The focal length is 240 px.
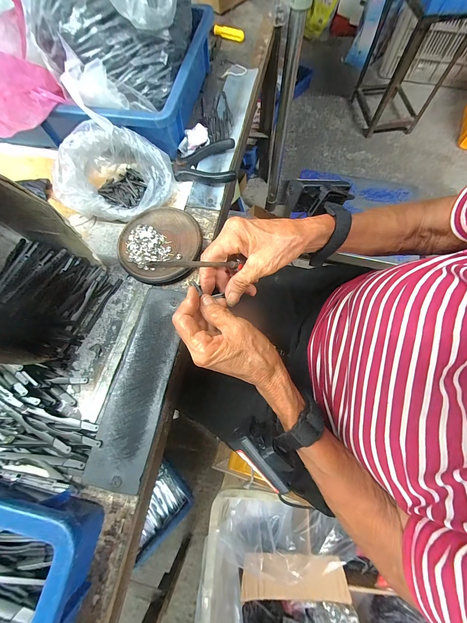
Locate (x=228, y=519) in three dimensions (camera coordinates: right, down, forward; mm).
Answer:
(-11, 411, 477)

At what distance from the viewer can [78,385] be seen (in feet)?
0.918

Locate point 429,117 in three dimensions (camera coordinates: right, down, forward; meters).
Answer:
(1.037, -1.026, 1.276)

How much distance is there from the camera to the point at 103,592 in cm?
21.6

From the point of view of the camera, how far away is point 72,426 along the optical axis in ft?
0.826

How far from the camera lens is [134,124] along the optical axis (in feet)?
1.082

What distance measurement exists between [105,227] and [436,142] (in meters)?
1.695

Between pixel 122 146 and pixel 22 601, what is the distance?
0.471 m

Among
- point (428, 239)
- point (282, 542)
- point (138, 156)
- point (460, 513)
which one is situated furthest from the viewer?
point (282, 542)

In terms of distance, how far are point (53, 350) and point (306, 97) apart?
1.794 meters

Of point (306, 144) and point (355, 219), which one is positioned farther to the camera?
point (306, 144)

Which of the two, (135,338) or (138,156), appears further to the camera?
(138,156)

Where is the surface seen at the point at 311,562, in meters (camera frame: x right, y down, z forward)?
(0.180, 0.581, 0.559)

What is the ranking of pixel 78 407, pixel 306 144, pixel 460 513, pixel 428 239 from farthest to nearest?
pixel 306 144 > pixel 428 239 > pixel 78 407 > pixel 460 513

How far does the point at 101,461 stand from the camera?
24.4cm

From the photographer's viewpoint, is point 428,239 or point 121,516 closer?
point 121,516

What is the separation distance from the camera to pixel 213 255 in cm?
23.1

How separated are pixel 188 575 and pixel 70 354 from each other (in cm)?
83.1

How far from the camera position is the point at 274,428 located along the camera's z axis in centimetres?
23.8

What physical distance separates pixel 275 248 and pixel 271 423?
174 millimetres

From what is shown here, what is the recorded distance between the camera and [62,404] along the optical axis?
0.893 ft

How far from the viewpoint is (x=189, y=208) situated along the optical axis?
0.360m

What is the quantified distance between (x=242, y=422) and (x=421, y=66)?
205.9 centimetres
